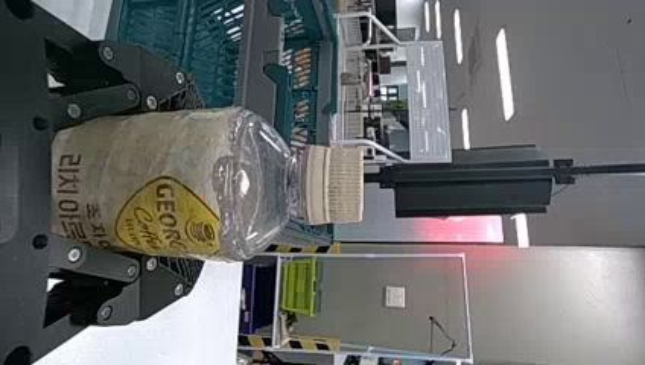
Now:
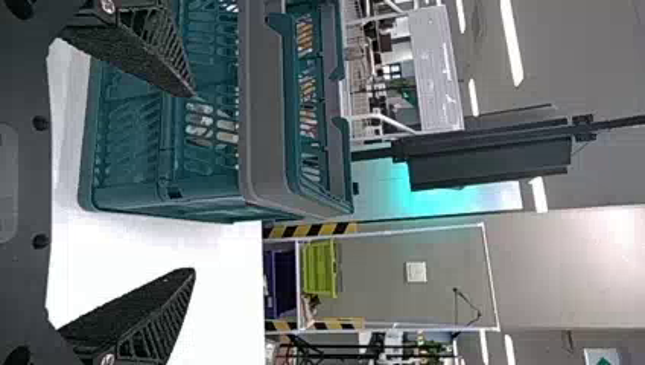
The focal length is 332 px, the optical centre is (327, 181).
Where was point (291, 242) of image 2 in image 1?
[273, 257]
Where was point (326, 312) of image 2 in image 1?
[303, 328]
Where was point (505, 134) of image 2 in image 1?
[490, 171]
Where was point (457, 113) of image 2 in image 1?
[445, 145]
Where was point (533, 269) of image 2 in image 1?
[509, 304]
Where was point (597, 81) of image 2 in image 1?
[581, 125]
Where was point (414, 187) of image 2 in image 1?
[399, 214]
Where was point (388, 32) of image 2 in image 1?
[388, 55]
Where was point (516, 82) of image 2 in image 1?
[507, 117]
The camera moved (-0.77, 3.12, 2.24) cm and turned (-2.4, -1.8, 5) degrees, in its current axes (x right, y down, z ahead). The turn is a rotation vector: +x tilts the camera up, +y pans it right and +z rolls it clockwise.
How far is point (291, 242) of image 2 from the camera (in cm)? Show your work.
Match in image 1: (273, 257)
Lens distortion: small
Without the rotation = (273, 257) rotated by (2.4, 1.8, -5) degrees = (290, 246)
Parallax in y = 246 − 242 = 4 px, too small to triangulate
Estimated depth ≈ 210.9 cm
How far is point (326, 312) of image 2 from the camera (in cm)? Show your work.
Match in image 1: (303, 328)
Lens distortion: small
Without the rotation = (303, 328) rotated by (2.4, 1.8, -5) degrees = (326, 313)
Parallax in y = 313 − 312 = 1 px, too small to triangulate
Estimated depth ≈ 224.8 cm
